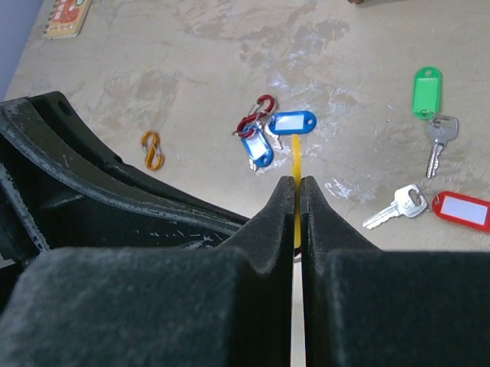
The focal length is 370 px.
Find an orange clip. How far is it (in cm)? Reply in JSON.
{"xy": [153, 149], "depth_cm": 42.5}
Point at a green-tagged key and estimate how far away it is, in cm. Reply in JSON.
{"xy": [428, 78], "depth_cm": 31.3}
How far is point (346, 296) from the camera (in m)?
0.03
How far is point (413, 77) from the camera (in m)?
0.32
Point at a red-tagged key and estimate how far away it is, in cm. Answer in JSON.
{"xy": [480, 215], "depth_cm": 26.3}
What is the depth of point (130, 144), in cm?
44.7
